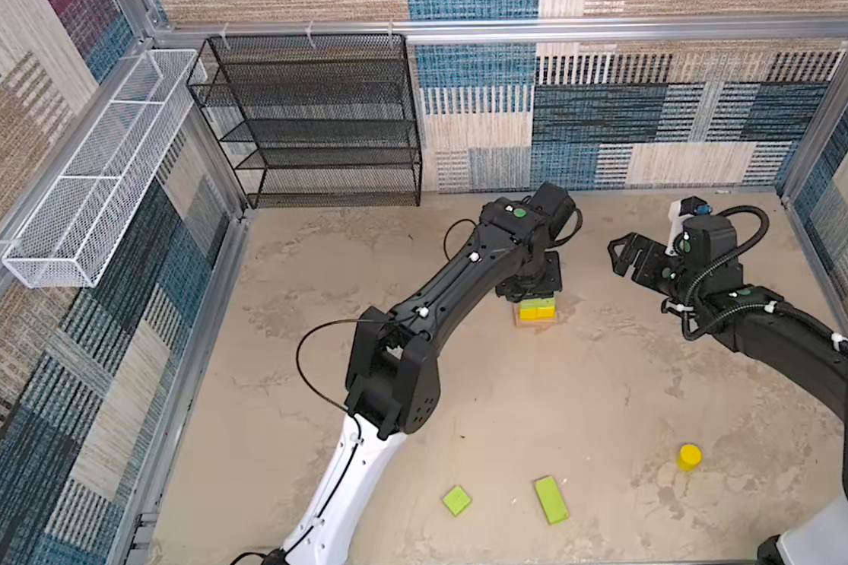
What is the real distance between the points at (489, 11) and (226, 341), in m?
0.741
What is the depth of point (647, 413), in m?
0.921
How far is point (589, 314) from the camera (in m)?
1.042
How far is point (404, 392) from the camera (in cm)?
60.0
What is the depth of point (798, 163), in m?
1.196
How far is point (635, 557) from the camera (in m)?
0.795
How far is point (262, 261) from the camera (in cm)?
113.1
